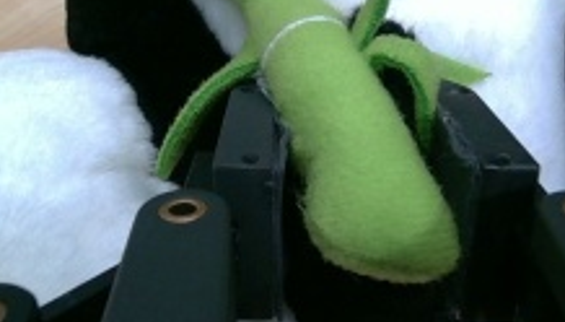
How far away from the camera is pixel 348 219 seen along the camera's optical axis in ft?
0.260

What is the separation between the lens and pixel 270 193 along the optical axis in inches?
3.04

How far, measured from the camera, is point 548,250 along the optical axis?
0.229 feet

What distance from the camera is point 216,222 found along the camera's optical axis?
0.071 m

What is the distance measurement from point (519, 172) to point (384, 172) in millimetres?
18

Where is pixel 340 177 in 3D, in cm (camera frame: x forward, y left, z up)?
(8.1, -0.8, -0.2)

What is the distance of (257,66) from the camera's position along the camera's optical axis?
96 millimetres

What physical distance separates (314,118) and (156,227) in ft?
0.097

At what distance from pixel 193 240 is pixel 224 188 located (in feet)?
0.036

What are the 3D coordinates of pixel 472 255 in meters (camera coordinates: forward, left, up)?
(0.080, -0.027, -0.013)

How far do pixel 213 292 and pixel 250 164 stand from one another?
0.022 m

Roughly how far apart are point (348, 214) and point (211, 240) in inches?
0.83

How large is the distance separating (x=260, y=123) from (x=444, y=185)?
3.0 centimetres

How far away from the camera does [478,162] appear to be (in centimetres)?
7.7

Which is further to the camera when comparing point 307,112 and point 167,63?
point 167,63

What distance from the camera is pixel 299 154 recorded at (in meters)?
0.086

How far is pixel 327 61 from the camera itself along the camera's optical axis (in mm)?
89

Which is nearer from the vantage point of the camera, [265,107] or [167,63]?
[265,107]

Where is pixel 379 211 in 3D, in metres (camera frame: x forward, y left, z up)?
(0.079, -0.014, -0.007)

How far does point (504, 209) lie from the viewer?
0.254ft
